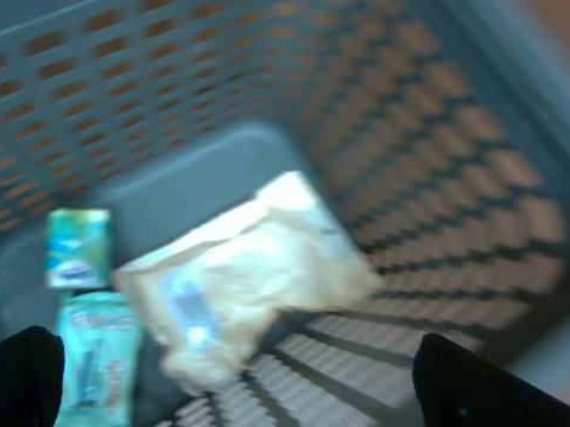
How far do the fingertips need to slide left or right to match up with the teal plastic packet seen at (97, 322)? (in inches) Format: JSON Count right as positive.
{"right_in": -5.1}

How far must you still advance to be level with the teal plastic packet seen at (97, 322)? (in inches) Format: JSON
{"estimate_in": 8.2}

